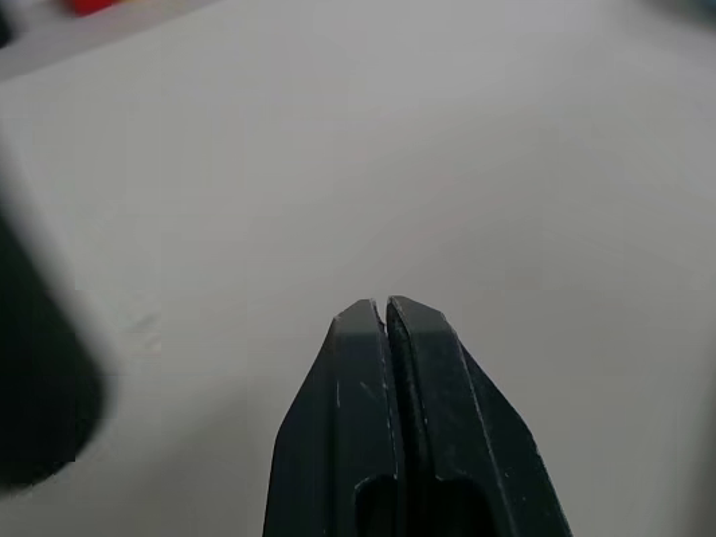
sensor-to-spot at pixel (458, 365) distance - 71 mm
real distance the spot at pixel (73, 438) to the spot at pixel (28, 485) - 21 mm
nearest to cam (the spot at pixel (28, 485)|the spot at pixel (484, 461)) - the spot at pixel (484, 461)
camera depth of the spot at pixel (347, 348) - 74 mm
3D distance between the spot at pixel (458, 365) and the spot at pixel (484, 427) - 9 mm
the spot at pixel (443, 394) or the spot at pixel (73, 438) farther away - the spot at pixel (73, 438)
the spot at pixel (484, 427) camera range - 65 mm
